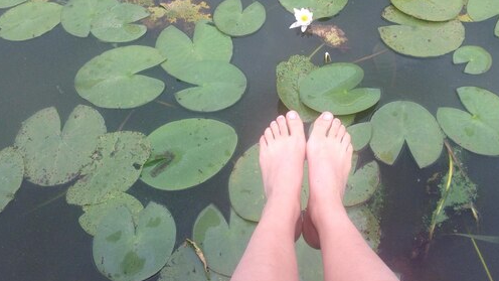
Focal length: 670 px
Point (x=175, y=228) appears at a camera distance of 1.3 m.
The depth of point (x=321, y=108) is 1.4 m.
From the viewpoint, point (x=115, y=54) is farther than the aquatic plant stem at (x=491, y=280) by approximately 0.2 m.
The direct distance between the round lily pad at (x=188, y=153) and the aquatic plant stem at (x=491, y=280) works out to 0.6 m.
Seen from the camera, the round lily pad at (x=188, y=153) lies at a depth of 1.3 m.
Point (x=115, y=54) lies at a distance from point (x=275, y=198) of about 0.5 m.
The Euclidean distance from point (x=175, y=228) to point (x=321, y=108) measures 0.4 m.
